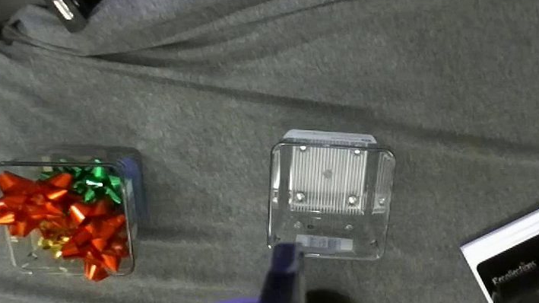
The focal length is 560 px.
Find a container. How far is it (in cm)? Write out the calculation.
Position in the image: (333, 196)
Edges: (325, 258), (334, 132)
Span in the image = √((334 − 325)² + (258 − 132)²) = 126 px
Real span ≈ 12.7 cm
Depth = focal length × real span / span in the image = 560 × 12.7 / 126 = 56.4 cm
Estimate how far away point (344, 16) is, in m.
0.475
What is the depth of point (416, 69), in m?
0.500
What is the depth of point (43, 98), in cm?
49.2
